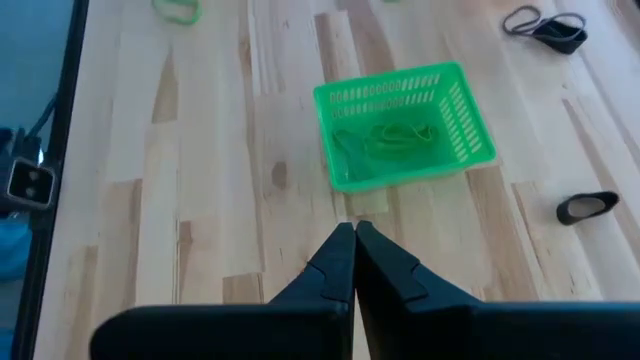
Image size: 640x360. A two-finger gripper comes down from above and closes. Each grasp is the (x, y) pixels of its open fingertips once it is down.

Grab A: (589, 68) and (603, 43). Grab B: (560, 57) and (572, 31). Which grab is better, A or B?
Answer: B

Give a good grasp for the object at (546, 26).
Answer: [[542, 12], [557, 65]]

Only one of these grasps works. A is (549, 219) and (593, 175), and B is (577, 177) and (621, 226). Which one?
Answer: B

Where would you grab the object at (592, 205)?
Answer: [[570, 186], [595, 228]]

